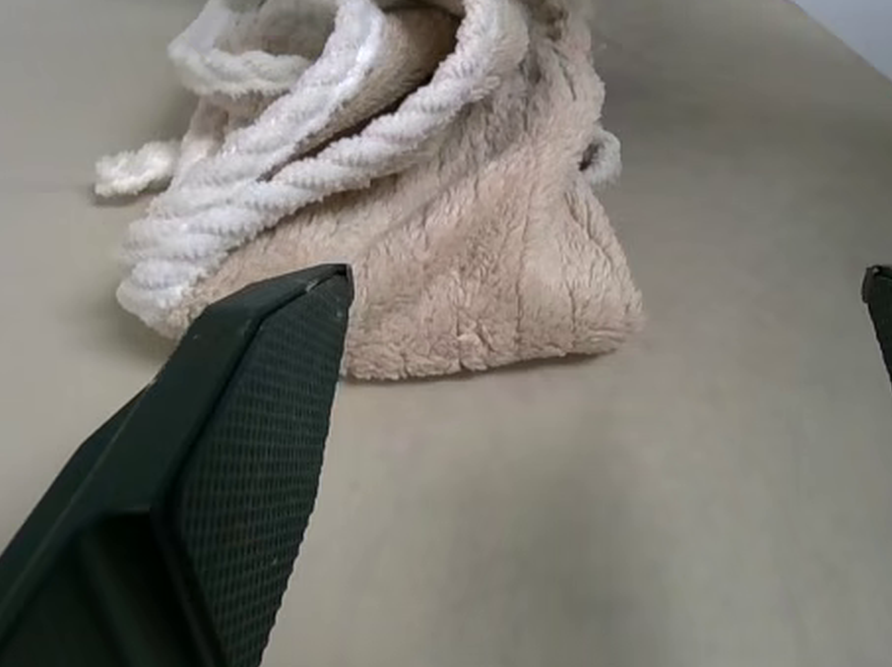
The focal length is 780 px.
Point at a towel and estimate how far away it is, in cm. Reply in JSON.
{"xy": [412, 205], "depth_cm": 16.6}
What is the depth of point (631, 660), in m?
0.118
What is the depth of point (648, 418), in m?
0.156
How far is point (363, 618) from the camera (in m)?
0.119
